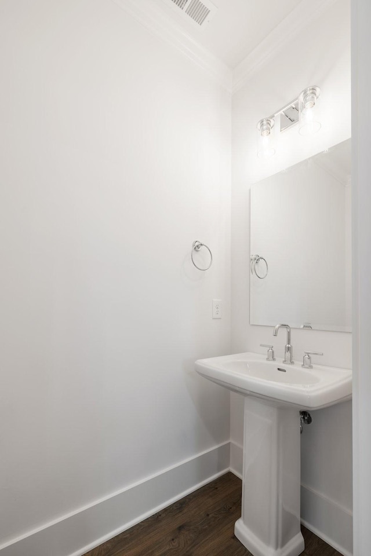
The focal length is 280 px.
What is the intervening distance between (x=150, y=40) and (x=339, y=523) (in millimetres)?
2603

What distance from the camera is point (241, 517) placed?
52.1 inches

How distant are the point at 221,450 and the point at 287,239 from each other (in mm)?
1374

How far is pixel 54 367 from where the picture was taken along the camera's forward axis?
1.17 metres

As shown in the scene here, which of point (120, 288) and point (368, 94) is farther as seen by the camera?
point (120, 288)

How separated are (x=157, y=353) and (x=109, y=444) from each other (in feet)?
1.55

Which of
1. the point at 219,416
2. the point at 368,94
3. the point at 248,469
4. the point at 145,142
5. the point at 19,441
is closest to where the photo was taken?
the point at 368,94

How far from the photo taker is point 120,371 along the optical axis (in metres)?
1.35

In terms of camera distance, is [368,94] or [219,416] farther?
[219,416]

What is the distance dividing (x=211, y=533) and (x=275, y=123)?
218 cm

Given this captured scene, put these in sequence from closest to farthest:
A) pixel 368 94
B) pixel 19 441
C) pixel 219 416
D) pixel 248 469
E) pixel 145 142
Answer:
pixel 368 94 → pixel 19 441 → pixel 248 469 → pixel 145 142 → pixel 219 416

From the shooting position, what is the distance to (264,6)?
5.03ft

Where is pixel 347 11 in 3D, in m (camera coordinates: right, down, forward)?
(0.77, -1.27, 1.32)

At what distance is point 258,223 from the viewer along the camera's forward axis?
172cm

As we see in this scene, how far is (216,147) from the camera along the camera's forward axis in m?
1.87

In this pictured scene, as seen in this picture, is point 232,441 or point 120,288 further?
point 232,441

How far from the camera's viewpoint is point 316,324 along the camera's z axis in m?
1.40

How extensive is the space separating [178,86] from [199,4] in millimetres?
396

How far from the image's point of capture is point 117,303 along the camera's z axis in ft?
4.48

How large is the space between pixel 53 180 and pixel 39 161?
0.29ft

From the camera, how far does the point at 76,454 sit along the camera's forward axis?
3.95 feet

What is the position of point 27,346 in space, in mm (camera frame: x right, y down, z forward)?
(-637, 274, 1114)

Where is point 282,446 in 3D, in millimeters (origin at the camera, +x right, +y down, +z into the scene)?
(413, 715, 1175)
